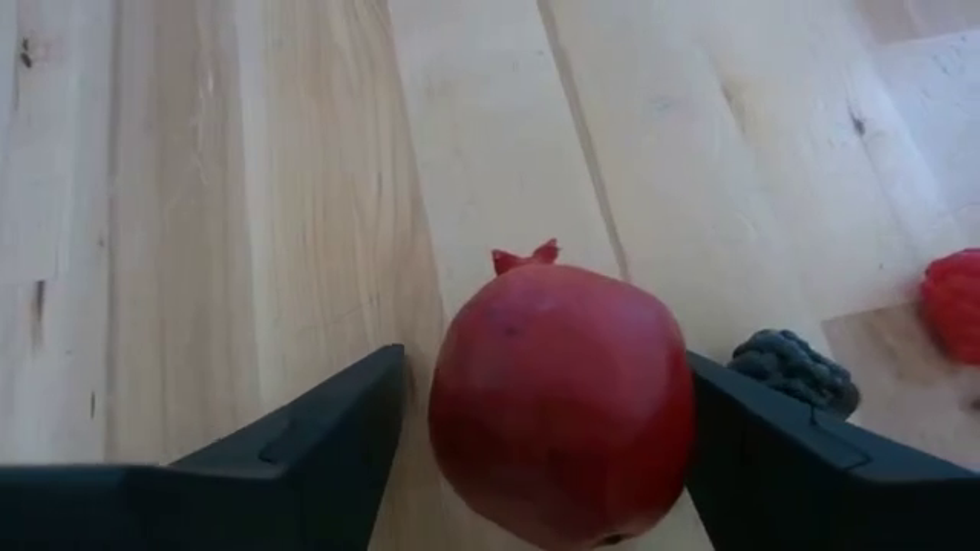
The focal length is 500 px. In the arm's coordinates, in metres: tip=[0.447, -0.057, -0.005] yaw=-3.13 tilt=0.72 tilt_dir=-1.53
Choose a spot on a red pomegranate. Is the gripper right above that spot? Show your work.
Red pomegranate: at (559, 401)
Where the gripper would land: (539, 366)
Error right in the image: about 0.000 m
Error up in the image: about -0.013 m
Image right, in the arm's axes = (cos(yaw), sin(yaw)) = (cos(-3.13), sin(-3.13)) = (-1.000, -0.012)
Image up, in the arm's axes = (-sin(yaw), cos(yaw)) = (0.012, -1.000)
Move = error right * image right + error up * image up = 0.000 * (-1.000, -0.012) + (-0.013) * (0.012, -1.000) = (0.000, 0.013) m
Target = tip + move = (0.447, -0.057) + (0.000, 0.013) = (0.447, -0.044) m
Length of the move = sqrt(0.000^2 + 0.013^2) = 0.013 m
Lined up (within 0.02 m)? 0.013 < 0.02, so yes
